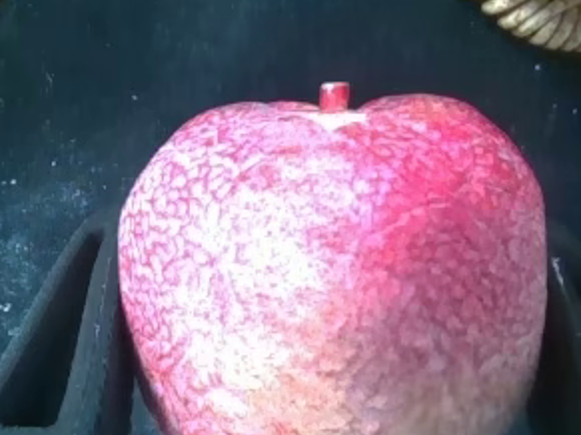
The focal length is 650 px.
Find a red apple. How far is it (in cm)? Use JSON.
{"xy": [332, 260], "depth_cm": 7.9}
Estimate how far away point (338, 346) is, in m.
0.080
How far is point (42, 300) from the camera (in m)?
0.103
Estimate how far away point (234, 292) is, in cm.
8.3
